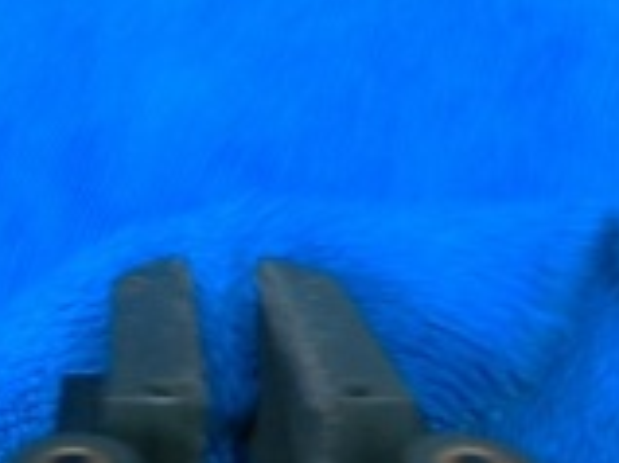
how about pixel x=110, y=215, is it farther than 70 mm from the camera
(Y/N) Y
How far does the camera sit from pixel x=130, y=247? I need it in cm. 11.0 cm
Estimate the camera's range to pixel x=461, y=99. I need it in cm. 15.8 cm
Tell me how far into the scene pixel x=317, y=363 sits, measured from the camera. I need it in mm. 81 mm
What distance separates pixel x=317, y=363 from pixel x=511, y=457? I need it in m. 0.019 m
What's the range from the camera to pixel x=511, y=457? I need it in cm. 7.3 cm
